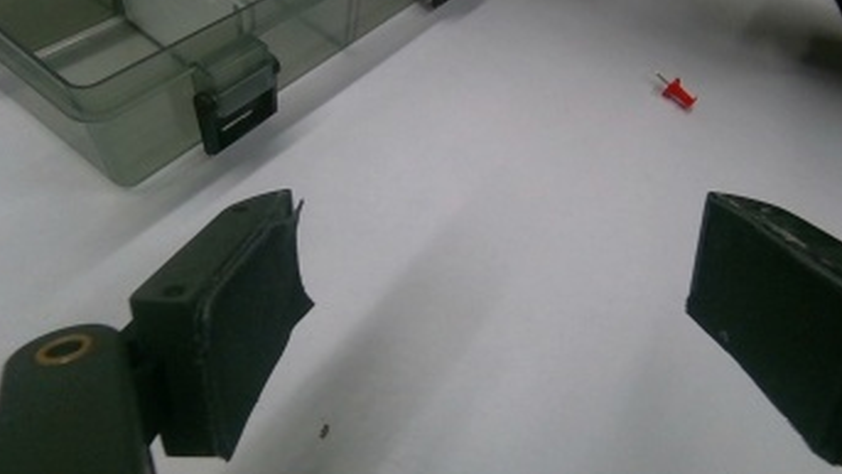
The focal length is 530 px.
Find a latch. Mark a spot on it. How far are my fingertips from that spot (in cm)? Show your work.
Where the fingertips would meet: at (489, 225), depth ≈ 11.2 cm
Latch: at (236, 84), depth ≈ 14.8 cm
Ahead = object depth − fingertip depth = 14.8 − 11.2 = 3.6 cm
Right of the fingertips ≈ -6.7 cm
Down from the fingertips ≈ -3.9 cm
Distance = √(ahead² + right² + down²) = √(3.6² + (-6.7)² + (-3.9)²) = 8.5 cm
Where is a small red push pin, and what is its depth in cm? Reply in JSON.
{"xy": [673, 92], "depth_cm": 23.1}
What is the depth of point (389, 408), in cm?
13.7
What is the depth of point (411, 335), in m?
0.15
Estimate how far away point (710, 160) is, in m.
0.22
